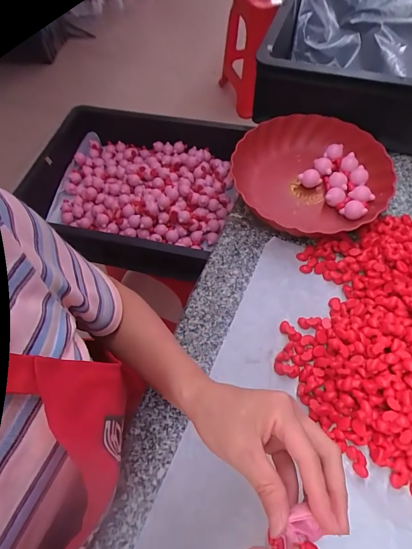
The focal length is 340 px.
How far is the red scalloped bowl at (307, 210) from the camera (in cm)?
55.1
